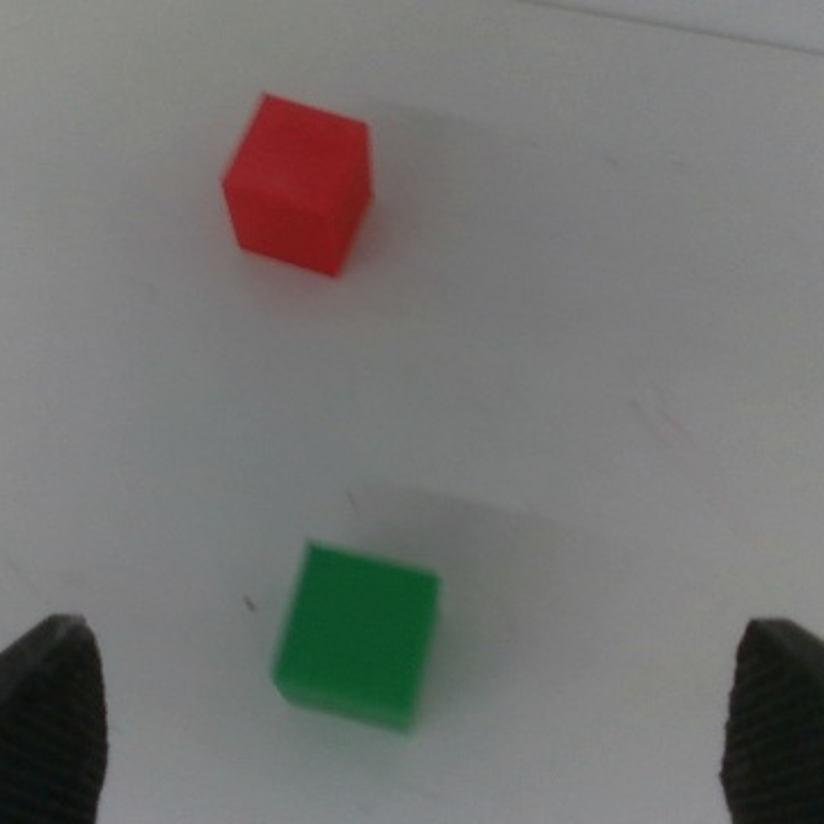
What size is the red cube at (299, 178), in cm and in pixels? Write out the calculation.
Real size ≈ 7.0 cm
Edges: (276, 258), (320, 111)
Size in the image = √((320 - 276)² + (258 - 111)²) = 153 px
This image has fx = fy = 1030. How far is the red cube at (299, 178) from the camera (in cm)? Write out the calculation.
Depth = focal length · real size / size in the image = 1030 · 7.0 / 153 = 47.1 cm
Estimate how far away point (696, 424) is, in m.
0.457
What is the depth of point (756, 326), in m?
0.476
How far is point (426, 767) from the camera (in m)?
0.399
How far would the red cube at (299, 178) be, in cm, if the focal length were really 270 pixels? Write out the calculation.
Depth = focal length · real size / size in the image = 270 · 7.0 / 153 = 12.4 cm
